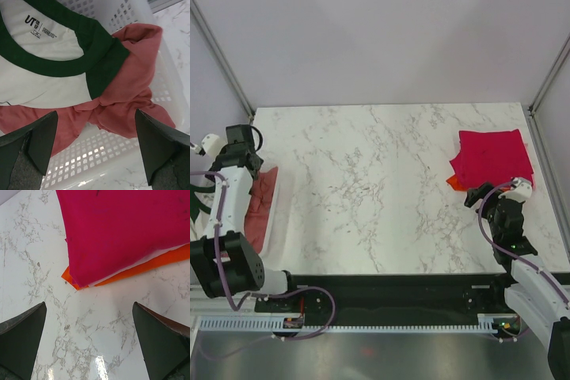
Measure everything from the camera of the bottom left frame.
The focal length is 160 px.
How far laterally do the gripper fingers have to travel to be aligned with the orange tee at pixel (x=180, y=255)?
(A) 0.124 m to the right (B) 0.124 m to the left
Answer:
A
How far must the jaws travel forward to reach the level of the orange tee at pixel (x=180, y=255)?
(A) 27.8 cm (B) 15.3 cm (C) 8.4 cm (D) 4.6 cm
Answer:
C
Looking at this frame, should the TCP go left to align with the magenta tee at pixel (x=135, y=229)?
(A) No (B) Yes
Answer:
A
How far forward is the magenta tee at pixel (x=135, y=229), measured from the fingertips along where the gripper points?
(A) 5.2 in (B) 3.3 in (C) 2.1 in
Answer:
B
